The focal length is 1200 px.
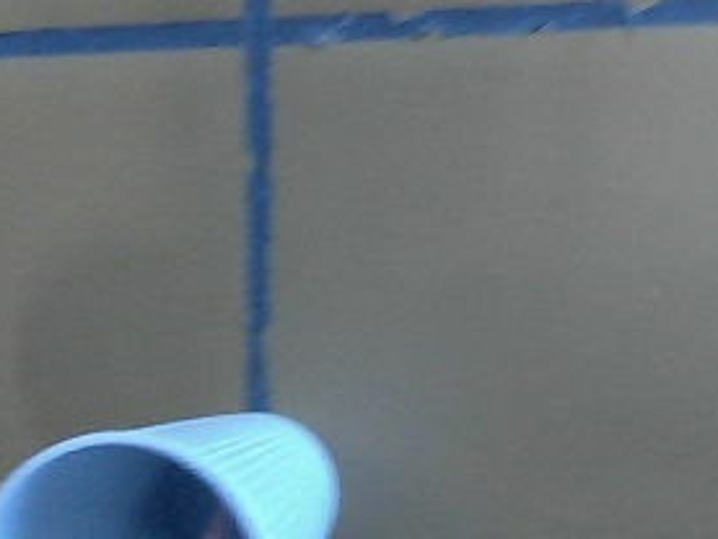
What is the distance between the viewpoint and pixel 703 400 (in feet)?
1.262

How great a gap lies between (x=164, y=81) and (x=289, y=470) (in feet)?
0.476

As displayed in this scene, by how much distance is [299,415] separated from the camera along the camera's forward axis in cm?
42.0

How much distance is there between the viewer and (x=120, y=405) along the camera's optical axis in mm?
436

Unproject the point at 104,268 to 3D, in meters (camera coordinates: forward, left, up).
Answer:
(0.435, 0.089, 0.001)

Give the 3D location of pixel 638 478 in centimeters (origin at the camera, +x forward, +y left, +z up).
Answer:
(39.2, -9.2, -6.9)

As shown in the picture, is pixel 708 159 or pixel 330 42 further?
pixel 330 42

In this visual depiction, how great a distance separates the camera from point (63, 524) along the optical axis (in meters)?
0.365

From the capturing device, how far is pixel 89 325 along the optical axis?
0.438 meters

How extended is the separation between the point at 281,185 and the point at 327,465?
0.097m

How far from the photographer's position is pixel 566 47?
1.277 ft

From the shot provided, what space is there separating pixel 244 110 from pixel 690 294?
16.4 cm

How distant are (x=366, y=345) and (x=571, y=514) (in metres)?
0.088

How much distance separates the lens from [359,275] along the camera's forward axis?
41.2 cm

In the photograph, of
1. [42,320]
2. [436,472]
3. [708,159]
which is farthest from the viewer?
[42,320]

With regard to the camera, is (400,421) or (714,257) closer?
(714,257)

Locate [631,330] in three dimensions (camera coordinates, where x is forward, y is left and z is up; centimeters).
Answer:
(38.9, -8.9, -2.0)

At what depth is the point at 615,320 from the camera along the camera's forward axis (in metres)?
0.391

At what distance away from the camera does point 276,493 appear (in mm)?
348

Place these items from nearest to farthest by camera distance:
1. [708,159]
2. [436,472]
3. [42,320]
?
1. [708,159]
2. [436,472]
3. [42,320]

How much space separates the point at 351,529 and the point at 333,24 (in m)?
0.172

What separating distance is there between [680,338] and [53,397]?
22.0cm
